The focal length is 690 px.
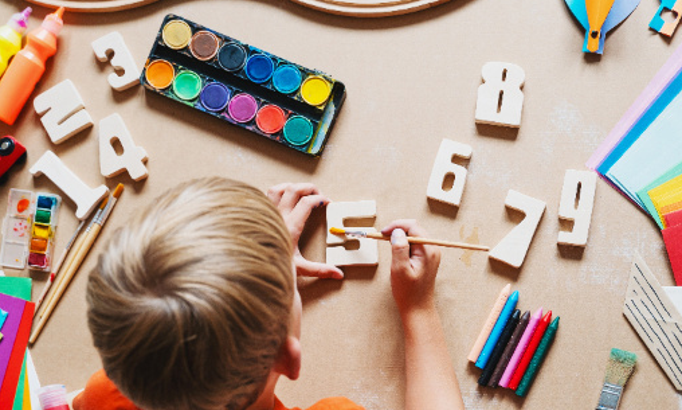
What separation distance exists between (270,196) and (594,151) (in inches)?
20.3

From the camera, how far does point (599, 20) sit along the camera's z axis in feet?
3.57

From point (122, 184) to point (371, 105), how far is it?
0.43 metres

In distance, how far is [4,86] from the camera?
1.15 meters

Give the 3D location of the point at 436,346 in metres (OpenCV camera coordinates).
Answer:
(0.14, 0.21, 1.04)

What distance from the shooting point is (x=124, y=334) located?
639mm

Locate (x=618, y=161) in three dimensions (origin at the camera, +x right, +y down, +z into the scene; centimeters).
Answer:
(43, -7, 108)

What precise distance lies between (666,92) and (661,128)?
0.06 metres

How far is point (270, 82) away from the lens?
1.11 meters

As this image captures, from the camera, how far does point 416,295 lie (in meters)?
1.04

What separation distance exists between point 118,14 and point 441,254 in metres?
0.68

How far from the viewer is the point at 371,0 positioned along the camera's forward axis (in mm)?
1136

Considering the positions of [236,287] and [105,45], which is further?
[105,45]

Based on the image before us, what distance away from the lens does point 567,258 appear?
3.53 feet

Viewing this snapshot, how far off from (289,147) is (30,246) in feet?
1.50

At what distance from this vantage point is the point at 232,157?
3.73 ft

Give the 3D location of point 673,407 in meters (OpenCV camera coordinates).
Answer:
(0.50, 0.31, 1.03)

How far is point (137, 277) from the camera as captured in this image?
64 centimetres

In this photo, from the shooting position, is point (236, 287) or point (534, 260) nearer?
point (236, 287)

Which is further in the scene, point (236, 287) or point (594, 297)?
point (594, 297)

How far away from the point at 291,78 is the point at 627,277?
610 mm
